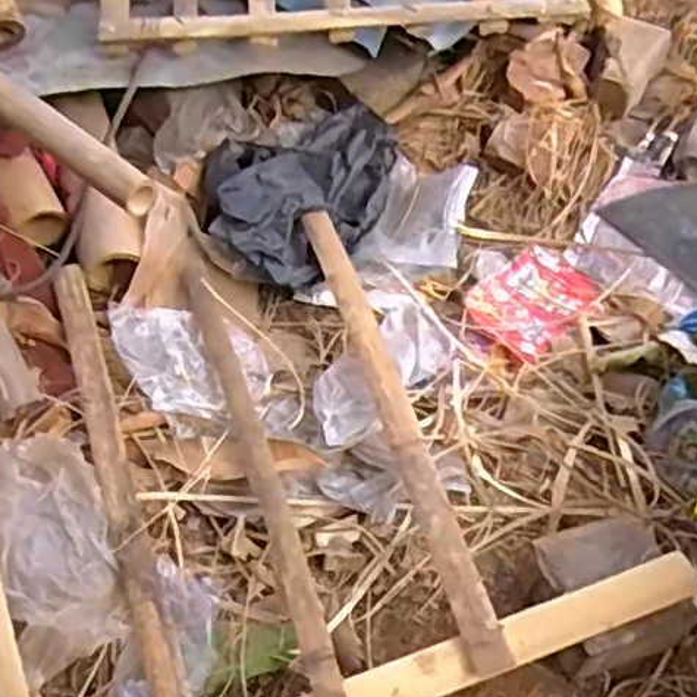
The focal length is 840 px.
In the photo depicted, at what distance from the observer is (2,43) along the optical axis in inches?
38.88

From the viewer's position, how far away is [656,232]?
1.072 ft

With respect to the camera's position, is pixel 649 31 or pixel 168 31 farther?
pixel 649 31

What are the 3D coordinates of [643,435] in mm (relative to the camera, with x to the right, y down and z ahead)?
(278, 82, 807)

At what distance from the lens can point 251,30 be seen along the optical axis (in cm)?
95.3

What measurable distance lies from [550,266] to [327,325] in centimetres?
26.8

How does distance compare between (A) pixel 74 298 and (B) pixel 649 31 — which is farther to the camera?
(B) pixel 649 31

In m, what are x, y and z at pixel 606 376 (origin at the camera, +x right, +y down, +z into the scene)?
(0.259, 0.029, 0.863)

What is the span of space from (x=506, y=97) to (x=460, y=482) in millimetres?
553

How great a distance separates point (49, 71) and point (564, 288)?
2.063ft

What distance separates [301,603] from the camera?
64.6cm

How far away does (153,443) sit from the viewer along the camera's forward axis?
78.4 centimetres

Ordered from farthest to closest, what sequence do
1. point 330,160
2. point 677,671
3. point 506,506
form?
point 330,160, point 506,506, point 677,671

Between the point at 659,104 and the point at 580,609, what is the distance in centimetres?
68.9

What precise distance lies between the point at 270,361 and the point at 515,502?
0.917 feet

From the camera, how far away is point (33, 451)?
29.24 inches

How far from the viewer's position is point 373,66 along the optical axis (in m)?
1.077

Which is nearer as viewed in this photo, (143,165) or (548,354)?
(548,354)

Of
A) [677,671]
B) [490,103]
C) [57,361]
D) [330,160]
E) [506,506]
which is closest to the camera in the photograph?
[677,671]

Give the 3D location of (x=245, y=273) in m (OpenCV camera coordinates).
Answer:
(-0.113, -0.081, 0.923)

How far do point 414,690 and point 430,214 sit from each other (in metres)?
0.567

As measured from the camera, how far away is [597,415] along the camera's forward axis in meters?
0.828

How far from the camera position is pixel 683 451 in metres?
0.780
